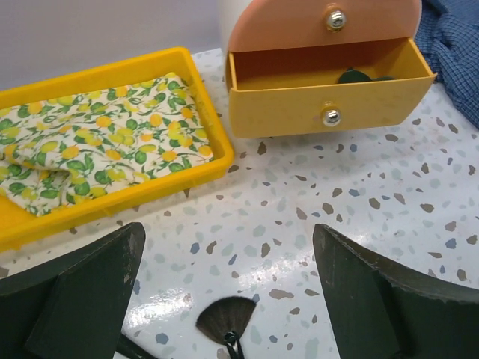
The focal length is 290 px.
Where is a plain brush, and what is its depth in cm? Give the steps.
Pixel: (223, 321)
Endpoints: (197, 319), (244, 329)
Apparent size = √((244 − 197)² + (329 − 319)²) = 48 px
Actual size ≈ 5.7 cm
Distance from the camera = focal length × actual size ÷ apparent size = 290 × 5.7 ÷ 48 = 34.4 cm
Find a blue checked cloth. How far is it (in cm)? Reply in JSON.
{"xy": [447, 33], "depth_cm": 53.4}
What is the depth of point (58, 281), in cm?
7.9
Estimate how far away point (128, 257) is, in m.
0.126
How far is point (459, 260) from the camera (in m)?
0.392
